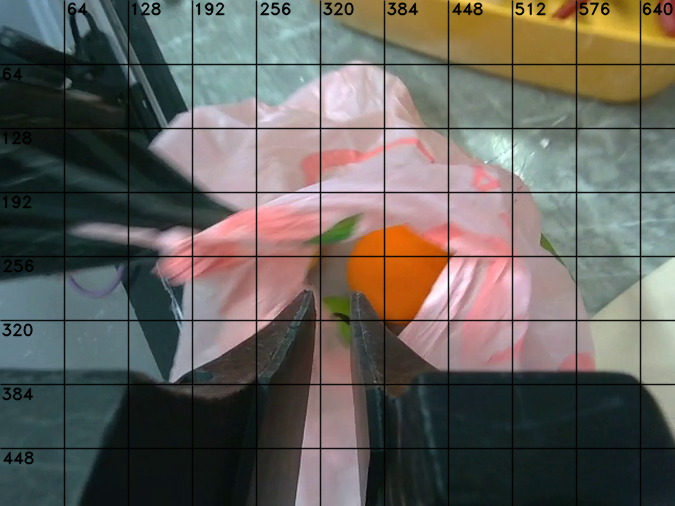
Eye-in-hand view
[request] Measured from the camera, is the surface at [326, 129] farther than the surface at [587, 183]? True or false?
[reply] False
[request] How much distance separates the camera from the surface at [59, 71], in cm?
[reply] 35.3 cm, roughly.
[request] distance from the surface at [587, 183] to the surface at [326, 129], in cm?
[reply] About 19.3 cm, straight-line.
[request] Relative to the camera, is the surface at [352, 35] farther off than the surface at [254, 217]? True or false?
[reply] True
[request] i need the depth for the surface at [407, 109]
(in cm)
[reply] About 24.9 cm from the camera.
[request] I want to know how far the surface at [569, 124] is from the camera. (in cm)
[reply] The surface at [569, 124] sits about 29.2 cm away.
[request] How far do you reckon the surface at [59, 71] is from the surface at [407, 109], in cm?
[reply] About 31.0 cm, straight-line.
